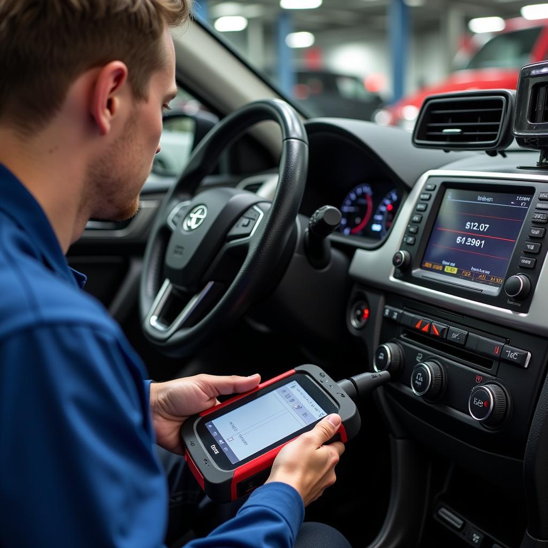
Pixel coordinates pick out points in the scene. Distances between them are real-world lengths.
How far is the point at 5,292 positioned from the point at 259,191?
1108 mm

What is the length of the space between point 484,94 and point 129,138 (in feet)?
2.60

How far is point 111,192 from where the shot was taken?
0.75 meters

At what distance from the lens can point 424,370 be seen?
114 cm

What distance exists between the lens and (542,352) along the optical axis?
987 mm

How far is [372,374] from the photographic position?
1.13 meters

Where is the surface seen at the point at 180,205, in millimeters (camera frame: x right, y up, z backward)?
(-232, 169, -1529)

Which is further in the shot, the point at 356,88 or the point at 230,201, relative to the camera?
the point at 356,88

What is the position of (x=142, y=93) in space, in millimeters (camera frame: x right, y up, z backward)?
(-155, 212, -730)

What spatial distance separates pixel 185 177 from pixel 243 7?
1343cm

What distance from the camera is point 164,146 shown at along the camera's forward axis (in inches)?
95.3

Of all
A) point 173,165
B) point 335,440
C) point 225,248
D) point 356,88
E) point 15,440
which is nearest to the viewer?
point 15,440

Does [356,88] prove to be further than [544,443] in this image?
Yes

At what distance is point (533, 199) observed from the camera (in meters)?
1.05

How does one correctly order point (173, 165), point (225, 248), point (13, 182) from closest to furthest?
1. point (13, 182)
2. point (225, 248)
3. point (173, 165)

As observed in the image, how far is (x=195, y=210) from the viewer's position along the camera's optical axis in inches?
55.0

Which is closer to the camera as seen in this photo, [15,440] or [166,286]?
[15,440]

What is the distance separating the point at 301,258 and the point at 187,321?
28 cm

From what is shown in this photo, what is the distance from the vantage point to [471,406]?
107 cm

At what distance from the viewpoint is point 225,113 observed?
1839mm

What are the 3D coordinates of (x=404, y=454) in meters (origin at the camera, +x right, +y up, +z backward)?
(0.29, -0.40, -1.38)

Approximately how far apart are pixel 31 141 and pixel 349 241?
3.06 ft

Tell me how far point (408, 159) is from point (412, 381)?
497 millimetres
